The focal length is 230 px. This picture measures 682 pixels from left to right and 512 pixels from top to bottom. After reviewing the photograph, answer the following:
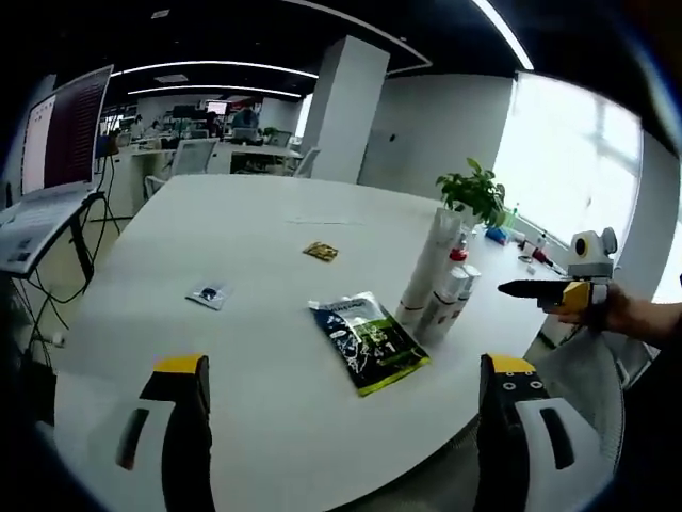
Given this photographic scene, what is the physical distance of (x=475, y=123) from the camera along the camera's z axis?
2117mm

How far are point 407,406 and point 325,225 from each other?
0.503m

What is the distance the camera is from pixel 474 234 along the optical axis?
1.049 meters

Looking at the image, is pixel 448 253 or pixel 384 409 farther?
pixel 448 253

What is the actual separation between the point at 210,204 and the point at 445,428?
74.6 centimetres

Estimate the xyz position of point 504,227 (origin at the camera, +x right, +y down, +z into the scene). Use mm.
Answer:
(1134, -203, 1309)

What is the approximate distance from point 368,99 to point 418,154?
1.069 meters

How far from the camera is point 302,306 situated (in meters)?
0.326

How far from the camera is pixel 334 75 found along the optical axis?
2.274 m

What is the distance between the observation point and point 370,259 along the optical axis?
1.663 feet

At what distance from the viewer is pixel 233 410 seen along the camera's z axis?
16.4 centimetres

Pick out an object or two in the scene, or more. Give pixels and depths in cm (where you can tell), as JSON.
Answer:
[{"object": "monitor", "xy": [61, 144]}, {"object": "green-and-black pouch", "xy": [369, 342], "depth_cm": 28.6}, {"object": "white table", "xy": [246, 277], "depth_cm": 34.7}]

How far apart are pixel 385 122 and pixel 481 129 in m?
1.799

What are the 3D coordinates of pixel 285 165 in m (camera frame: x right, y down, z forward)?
(-0.902, -1.352, 3.108)

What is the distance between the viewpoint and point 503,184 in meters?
2.003

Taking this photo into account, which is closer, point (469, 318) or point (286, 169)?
point (469, 318)

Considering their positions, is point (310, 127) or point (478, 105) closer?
point (478, 105)

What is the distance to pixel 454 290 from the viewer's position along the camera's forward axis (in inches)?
10.35
